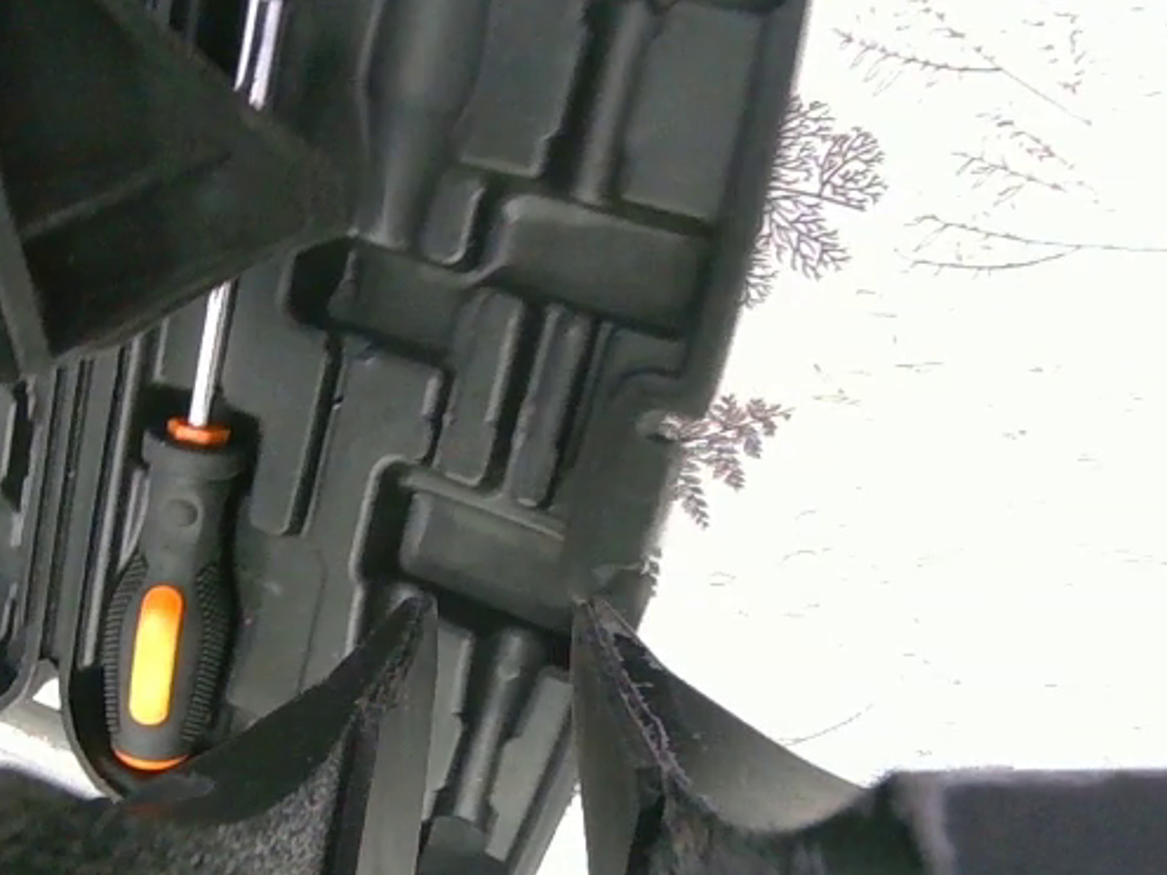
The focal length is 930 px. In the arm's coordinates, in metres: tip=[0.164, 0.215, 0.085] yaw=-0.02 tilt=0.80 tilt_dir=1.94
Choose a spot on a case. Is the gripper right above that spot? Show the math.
Case: pixel (542, 109)
Spot straight below the gripper: (599, 558)
Gap right in the image ~ -0.015 m
Gap up in the image ~ 0.097 m
Image right, in the arm's axes = (cos(yaw), sin(yaw)) = (cos(-0.02), sin(-0.02)) = (1.000, -0.020)
Image up, in the arm's axes = (-sin(yaw), cos(yaw)) = (0.020, 1.000)
Move = gap right * image right + gap up * image up = -0.015 * (1.000, -0.020) + 0.097 * (0.020, 1.000) = (-0.013, 0.097) m
New position = tip + move = (0.164, 0.215) + (-0.013, 0.097) = (0.151, 0.312) m
Distance to move = sqrt((-0.013)**2 + 0.097**2) = 0.098 m
Lined up (within 0.02 m)? 0.098 >= 0.02, so no
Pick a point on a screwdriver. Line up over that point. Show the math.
Screwdriver: pixel (165, 643)
Spot straight below the gripper: (599, 558)
Gap right in the image ~ -0.111 m
Gap up in the image ~ -0.027 m
Image right, in the arm's axes = (cos(yaw), sin(yaw)) = (cos(-0.02), sin(-0.02)) = (1.000, -0.020)
Image up, in the arm's axes = (-sin(yaw), cos(yaw)) = (0.020, 1.000)
Move = gap right * image right + gap up * image up = -0.111 * (1.000, -0.020) + (-0.027) * (0.020, 1.000) = (-0.112, -0.025) m
New position = tip + move = (0.164, 0.215) + (-0.112, -0.025) = (0.052, 0.190) m
Distance to move = sqrt((-0.112)**2 + (-0.025)**2) = 0.115 m
Lined up before the move (within 0.02 m)? 0.115 >= 0.02, so no
